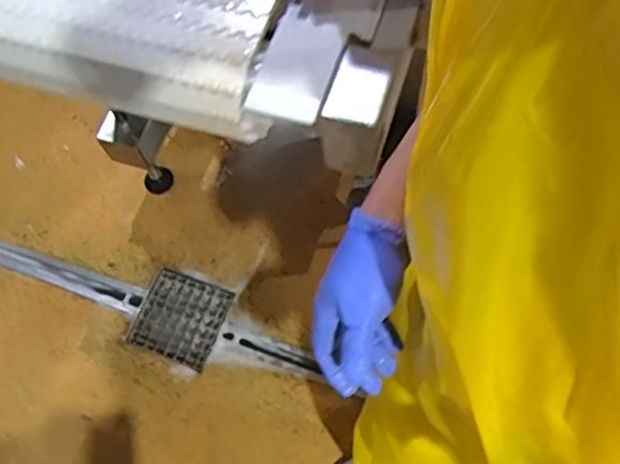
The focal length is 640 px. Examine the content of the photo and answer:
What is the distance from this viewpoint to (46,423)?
4.472ft

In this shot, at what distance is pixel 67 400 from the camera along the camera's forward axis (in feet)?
4.56

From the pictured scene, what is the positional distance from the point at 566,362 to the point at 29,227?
151.5cm

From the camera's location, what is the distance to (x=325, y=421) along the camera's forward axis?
1.35 meters

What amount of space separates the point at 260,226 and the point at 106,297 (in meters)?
0.39

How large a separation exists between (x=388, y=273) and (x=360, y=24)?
0.828 ft

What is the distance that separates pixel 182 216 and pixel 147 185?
11.4cm

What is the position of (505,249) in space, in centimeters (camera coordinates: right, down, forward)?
(10.1, 0.9, 33.2)

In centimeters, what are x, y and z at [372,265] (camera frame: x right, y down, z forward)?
(4.9, 2.6, 51.0)

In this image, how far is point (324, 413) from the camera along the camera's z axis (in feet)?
4.45

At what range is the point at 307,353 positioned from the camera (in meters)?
1.43

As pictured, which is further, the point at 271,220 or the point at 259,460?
the point at 271,220

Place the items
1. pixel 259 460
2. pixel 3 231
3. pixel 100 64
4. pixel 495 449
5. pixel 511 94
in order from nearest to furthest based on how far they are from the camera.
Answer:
pixel 511 94
pixel 495 449
pixel 100 64
pixel 259 460
pixel 3 231

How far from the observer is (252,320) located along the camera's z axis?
1.46 meters

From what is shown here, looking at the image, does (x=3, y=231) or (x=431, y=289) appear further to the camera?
(x=3, y=231)

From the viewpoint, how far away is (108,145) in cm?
140.8

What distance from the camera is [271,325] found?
1454 millimetres

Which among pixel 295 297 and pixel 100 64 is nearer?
pixel 100 64

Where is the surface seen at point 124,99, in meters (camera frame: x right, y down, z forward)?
(-0.179, -0.129, 0.623)

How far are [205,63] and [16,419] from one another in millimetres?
1093

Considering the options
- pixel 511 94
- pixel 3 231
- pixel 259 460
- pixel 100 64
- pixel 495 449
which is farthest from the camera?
pixel 3 231

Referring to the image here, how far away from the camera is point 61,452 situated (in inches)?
52.68

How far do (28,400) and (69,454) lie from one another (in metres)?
0.15
